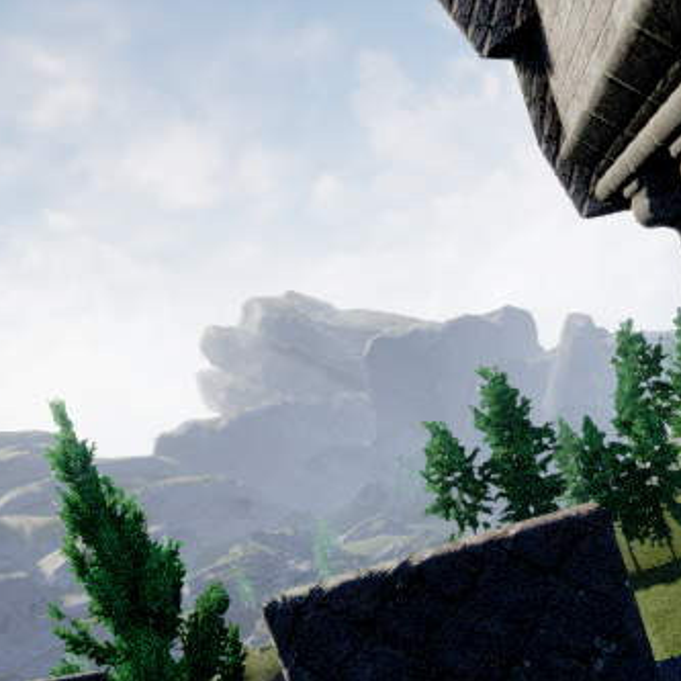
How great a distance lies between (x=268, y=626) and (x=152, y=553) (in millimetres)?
7621

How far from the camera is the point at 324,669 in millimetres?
2382

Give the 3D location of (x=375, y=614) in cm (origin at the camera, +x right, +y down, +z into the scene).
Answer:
(13, 104, 234)

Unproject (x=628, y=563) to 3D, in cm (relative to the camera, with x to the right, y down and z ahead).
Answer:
(1739, 1353, 3673)

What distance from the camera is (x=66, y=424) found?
10172 millimetres

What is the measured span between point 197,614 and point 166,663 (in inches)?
52.7

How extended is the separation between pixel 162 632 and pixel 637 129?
8486 millimetres

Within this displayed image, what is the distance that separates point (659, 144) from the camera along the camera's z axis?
327 centimetres

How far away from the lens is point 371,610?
234 centimetres

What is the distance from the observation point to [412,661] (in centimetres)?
231

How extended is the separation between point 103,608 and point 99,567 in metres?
0.59

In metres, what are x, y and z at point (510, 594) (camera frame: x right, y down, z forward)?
(0.62, 0.93, 2.24)

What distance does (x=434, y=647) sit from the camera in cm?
230

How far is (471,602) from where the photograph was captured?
2268mm

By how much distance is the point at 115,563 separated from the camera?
930 cm

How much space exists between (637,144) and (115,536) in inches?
340

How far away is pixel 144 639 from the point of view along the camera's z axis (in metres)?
8.66
